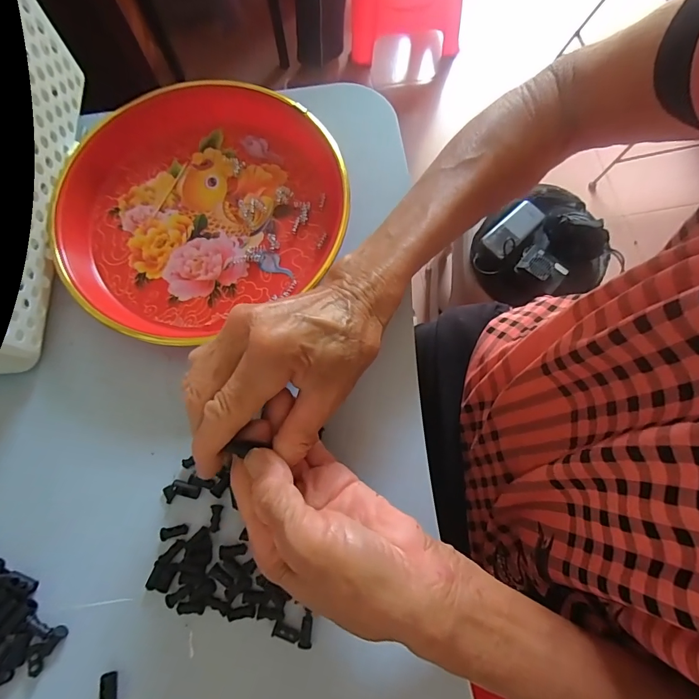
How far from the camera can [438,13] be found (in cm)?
126.5

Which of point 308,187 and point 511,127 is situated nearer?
point 511,127

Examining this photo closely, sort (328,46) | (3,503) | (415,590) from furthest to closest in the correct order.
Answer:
(328,46) → (3,503) → (415,590)

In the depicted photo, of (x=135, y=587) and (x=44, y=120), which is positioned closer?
(x=135, y=587)

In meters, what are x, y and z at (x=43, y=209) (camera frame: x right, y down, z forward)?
(-0.226, -0.103, 0.293)

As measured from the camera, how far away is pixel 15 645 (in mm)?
239

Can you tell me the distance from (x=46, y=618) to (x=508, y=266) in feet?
2.388

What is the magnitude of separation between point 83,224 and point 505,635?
0.399m

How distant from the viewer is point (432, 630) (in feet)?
0.576

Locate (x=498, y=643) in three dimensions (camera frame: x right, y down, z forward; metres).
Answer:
(0.073, 0.144, 0.193)

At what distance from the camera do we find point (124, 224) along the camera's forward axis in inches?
12.64

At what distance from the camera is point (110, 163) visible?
331 mm

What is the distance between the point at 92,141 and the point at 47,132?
3.1cm

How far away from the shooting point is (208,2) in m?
1.312

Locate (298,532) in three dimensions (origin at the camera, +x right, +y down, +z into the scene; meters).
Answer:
(-0.023, 0.081, 0.175)

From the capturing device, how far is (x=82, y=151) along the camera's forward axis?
32.0 centimetres

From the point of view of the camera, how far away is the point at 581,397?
267 millimetres

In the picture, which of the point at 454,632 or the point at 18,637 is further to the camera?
the point at 18,637

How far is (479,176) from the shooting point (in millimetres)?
260

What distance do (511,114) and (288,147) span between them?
0.175 m

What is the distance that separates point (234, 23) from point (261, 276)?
5.033ft

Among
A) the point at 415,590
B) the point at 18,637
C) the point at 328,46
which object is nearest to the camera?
the point at 415,590

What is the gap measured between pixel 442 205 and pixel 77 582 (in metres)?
0.335
